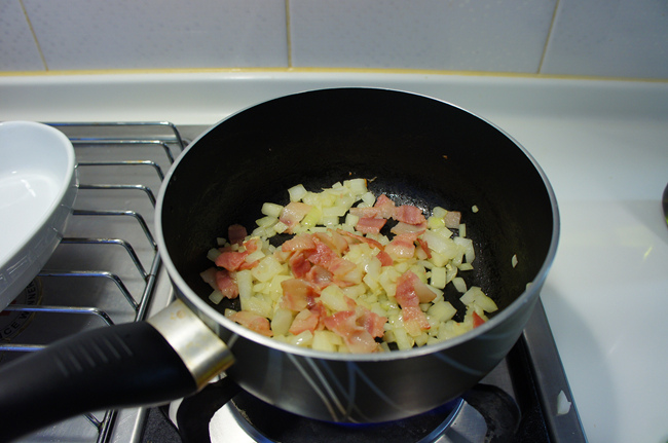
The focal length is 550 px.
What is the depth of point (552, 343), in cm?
35.1
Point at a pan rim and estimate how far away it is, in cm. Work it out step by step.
Position in the image: (356, 358)
Opposite edges: (164, 262), (553, 259)
Apparent size = sqrt((553 - 164)**2 + (262 - 259)**2) = 389 px
Physical size ~ 17.5 cm
Distance = focal length * physical size / apparent size = 550 * 17.5 / 389 = 24.7 cm
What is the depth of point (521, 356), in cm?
34.1
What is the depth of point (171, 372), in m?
0.245
